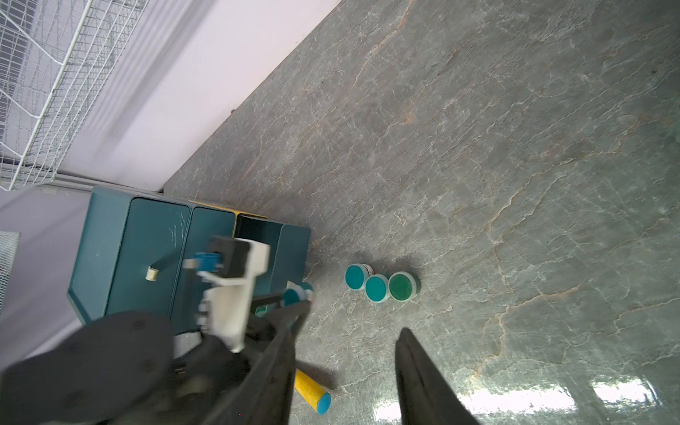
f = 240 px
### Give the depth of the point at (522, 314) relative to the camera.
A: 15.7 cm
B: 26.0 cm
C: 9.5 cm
B

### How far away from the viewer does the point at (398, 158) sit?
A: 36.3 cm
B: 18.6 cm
A

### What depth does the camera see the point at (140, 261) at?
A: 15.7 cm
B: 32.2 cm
B

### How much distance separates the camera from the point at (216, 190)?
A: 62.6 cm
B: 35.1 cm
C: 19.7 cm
A

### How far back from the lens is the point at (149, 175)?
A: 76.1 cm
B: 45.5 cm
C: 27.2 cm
A

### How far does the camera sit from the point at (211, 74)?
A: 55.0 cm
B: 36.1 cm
A

